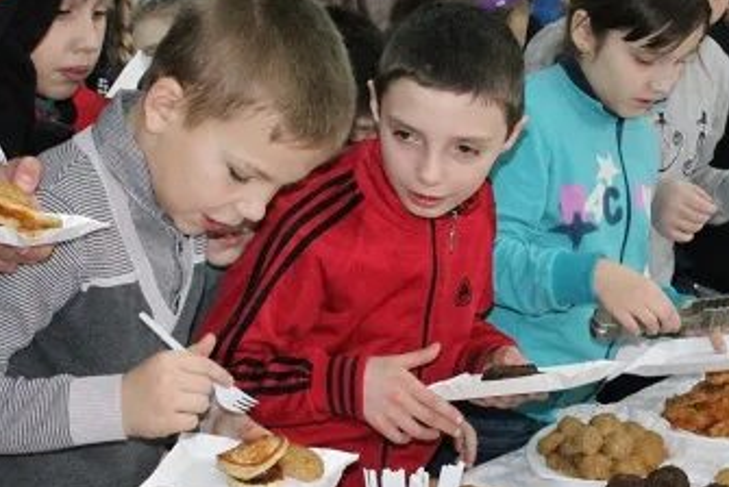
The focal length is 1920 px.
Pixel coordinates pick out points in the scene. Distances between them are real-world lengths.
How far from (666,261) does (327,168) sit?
50.2 inches

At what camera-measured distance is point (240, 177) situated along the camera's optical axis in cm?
245

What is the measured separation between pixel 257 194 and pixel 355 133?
1.98 feet

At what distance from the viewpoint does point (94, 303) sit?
2.47 metres

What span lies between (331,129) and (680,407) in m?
0.80

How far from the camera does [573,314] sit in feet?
11.1

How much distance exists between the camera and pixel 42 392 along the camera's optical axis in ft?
7.65

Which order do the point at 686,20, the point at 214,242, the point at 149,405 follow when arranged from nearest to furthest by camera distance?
the point at 149,405 → the point at 214,242 → the point at 686,20

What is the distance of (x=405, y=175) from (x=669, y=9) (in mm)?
755

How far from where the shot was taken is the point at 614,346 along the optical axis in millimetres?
3287

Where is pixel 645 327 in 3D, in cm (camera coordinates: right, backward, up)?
(43, -291, -13)

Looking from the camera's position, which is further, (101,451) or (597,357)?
(597,357)

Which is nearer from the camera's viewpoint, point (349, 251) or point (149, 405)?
point (149, 405)

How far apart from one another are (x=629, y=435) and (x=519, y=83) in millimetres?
550

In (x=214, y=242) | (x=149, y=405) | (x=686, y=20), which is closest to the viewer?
(x=149, y=405)

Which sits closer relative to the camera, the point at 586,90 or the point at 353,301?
the point at 353,301

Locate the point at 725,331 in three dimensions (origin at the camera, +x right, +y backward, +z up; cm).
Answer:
(55, -290, -13)

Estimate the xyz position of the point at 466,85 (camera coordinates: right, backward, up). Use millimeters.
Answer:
(148, -2773, 229)

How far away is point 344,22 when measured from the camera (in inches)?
129

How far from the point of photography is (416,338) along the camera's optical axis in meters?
2.91

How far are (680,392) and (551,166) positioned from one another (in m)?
0.50

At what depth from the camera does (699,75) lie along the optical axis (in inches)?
161

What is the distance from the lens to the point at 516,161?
3350mm
